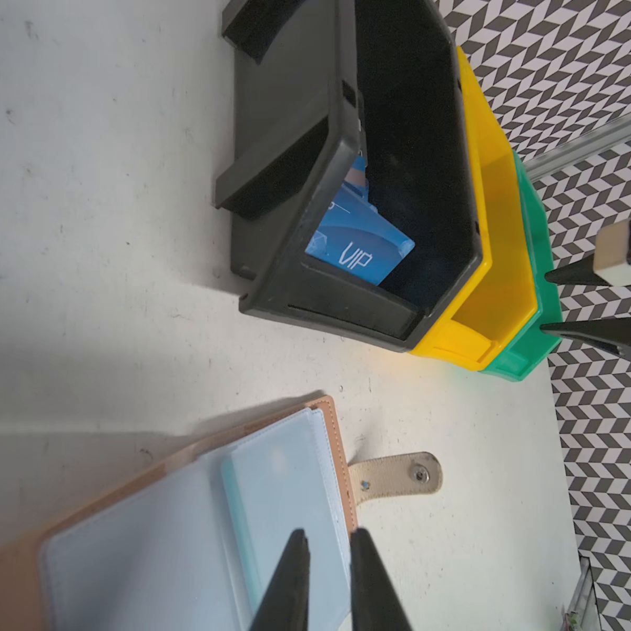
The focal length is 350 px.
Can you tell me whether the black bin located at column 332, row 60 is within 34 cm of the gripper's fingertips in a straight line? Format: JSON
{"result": true}

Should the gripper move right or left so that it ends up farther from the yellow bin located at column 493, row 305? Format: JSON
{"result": "left"}

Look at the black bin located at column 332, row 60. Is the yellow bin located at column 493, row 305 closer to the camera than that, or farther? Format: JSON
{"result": "farther"}

